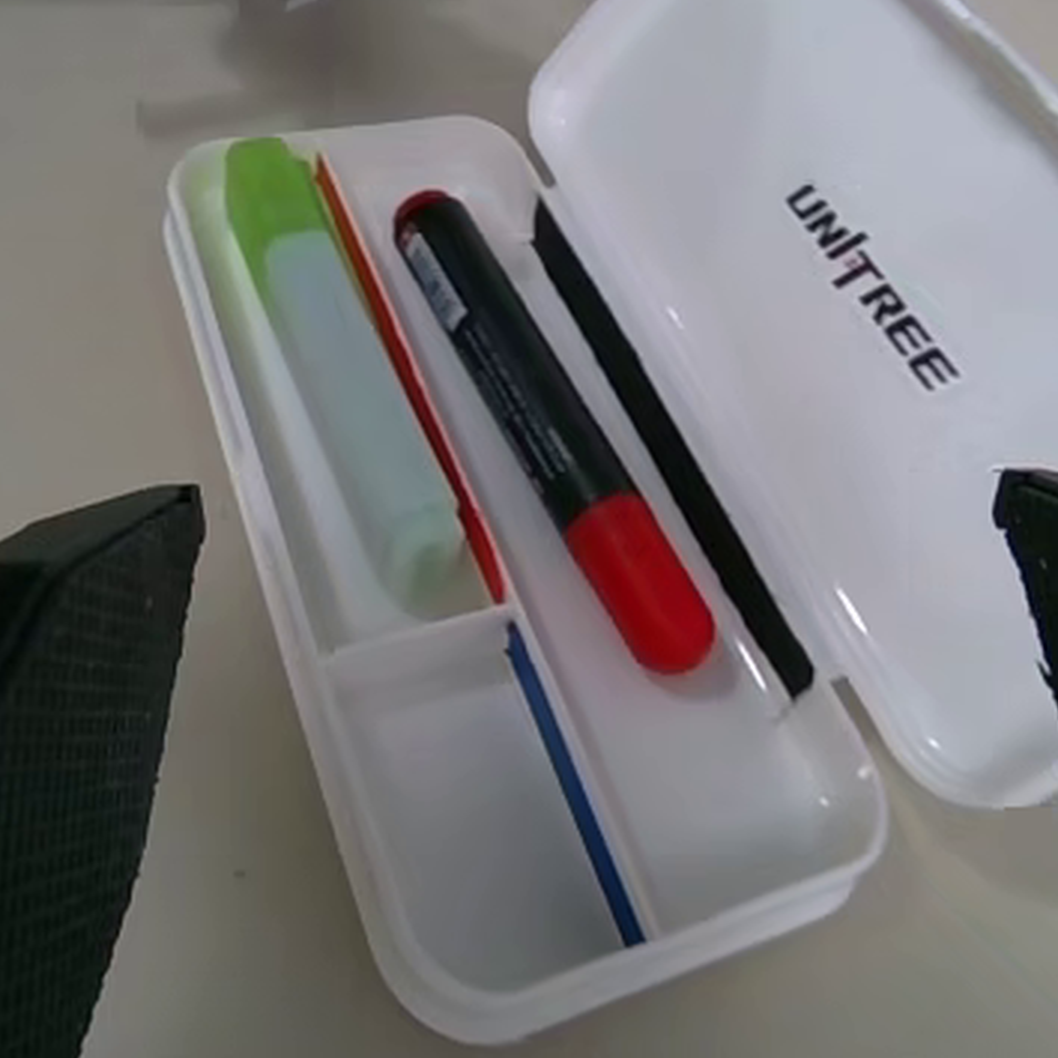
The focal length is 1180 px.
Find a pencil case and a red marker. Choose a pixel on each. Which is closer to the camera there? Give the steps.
Pencil case: pixel (470, 975), depth ≈ 19.2 cm
Red marker: pixel (551, 425), depth ≈ 24.2 cm
Compare the depths: 19.2 < 24.2
Answer: pencil case
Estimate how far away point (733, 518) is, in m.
0.251
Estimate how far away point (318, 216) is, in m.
0.263
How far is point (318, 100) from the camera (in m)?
0.346
